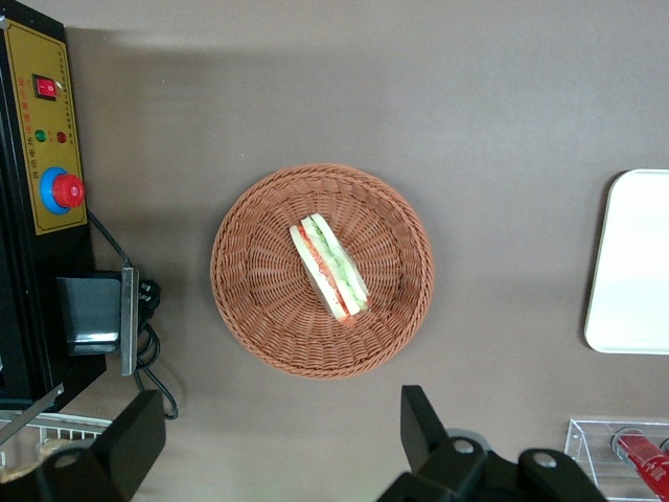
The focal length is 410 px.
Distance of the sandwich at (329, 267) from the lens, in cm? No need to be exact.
49

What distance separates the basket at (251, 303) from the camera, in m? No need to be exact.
0.58

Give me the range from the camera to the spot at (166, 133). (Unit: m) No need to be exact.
0.55

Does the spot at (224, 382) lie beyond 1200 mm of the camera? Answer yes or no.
no

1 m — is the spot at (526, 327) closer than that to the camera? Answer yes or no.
yes

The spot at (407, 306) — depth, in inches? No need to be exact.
22

